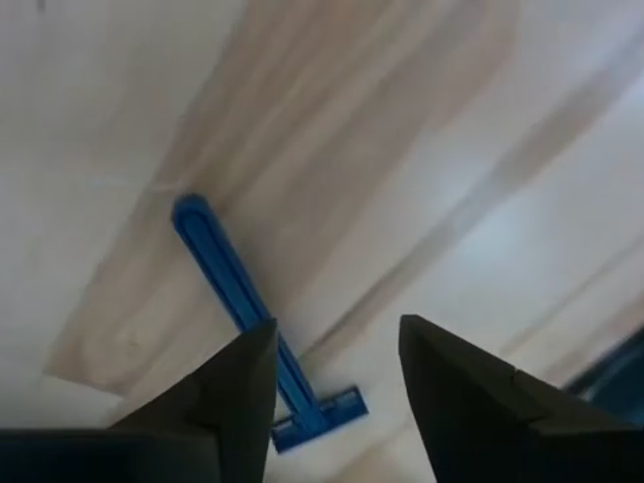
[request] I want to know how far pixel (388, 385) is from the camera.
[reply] Around 20.0 cm
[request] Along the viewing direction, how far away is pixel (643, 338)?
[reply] Around 22.9 cm
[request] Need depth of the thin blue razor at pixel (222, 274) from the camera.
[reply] Around 12.7 cm
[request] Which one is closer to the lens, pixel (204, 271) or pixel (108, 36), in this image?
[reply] Pixel (108, 36)
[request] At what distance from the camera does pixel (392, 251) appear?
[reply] Around 15.4 cm
